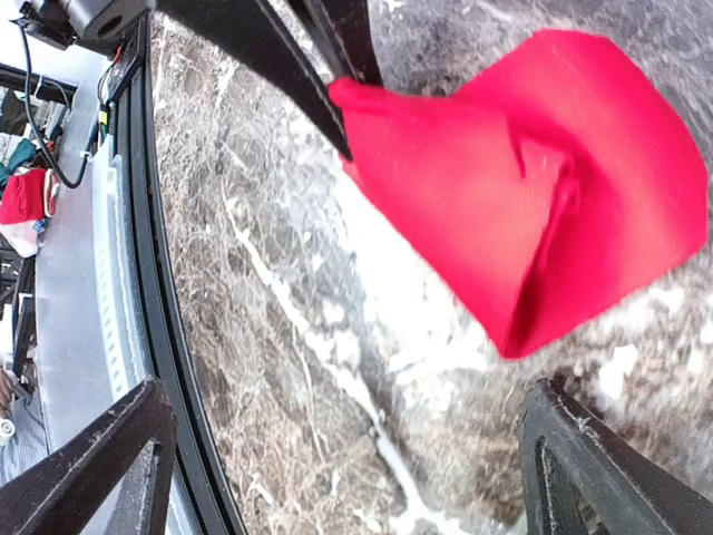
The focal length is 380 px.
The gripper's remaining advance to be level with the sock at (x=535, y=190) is 0.016 metres.
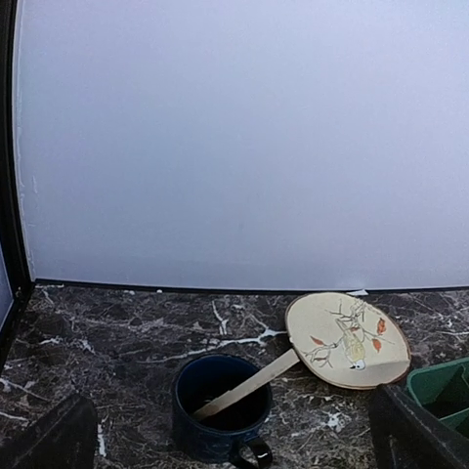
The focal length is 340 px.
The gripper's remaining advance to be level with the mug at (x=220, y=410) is 0.139 metres.
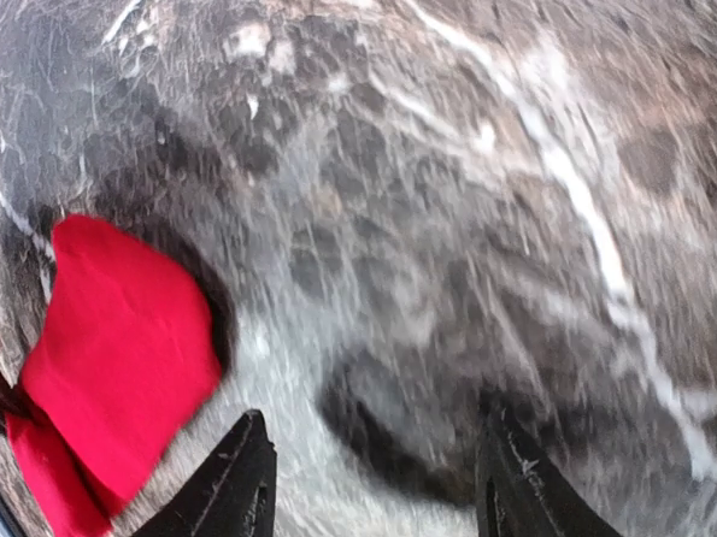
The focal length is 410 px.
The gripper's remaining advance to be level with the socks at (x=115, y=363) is 0.029 metres.
